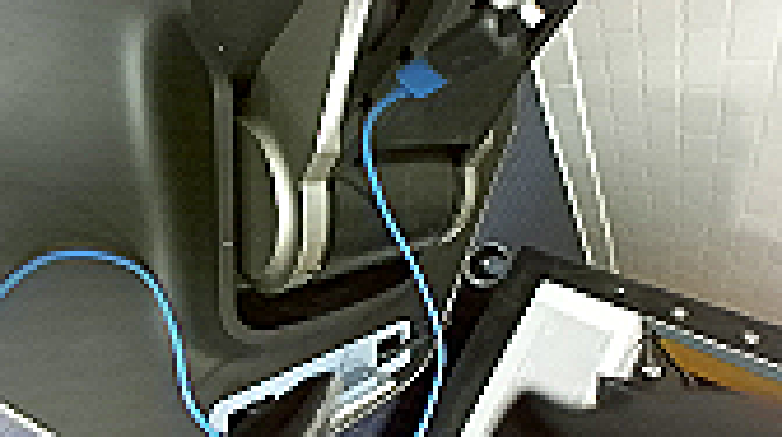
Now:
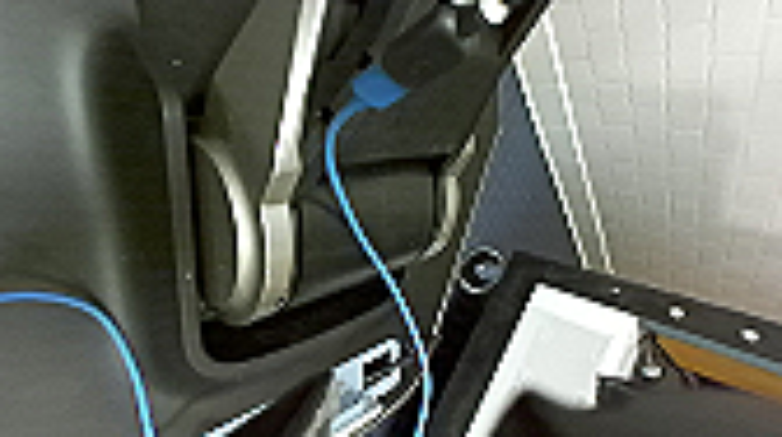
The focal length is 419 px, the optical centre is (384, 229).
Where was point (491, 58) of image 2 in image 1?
[519, 57]
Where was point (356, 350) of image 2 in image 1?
[373, 327]
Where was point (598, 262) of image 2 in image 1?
[603, 261]
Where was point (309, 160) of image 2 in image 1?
[347, 143]
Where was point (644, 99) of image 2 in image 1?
[658, 104]
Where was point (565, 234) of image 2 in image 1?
[572, 232]
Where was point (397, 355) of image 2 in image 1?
[407, 337]
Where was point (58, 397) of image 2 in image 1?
[108, 349]
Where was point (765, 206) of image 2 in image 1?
[774, 213]
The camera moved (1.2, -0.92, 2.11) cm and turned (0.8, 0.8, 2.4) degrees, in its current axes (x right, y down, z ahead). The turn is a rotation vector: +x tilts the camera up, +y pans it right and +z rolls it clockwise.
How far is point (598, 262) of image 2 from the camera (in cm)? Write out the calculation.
Match in image 1: (603, 261)
Lens distortion: small
Corrected for the turn = (603, 261) rotated by (-0.8, -0.8, -2.4) degrees = (597, 258)
Shift in y = 258 − 262 = -4 px, too small to triangulate
Estimated depth ≈ 194.9 cm
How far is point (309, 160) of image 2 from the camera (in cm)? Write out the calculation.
Match in image 1: (347, 143)
Lens distortion: small
Corrected for the turn = (347, 143) rotated by (-0.8, -0.8, -2.4) degrees = (338, 151)
Shift in x = 338 − 309 = 29 px
Pixels from centre = 338 − 384 = -46 px
Depth = (focal length × move right − pixels from centre × move ahead) ÷ shift = (419 × 1.2 − (-46) × 2.11) ÷ 29 = (502.8 − (-97.06)) ÷ 29 = 599.86 ÷ 29 = 20.7 cm
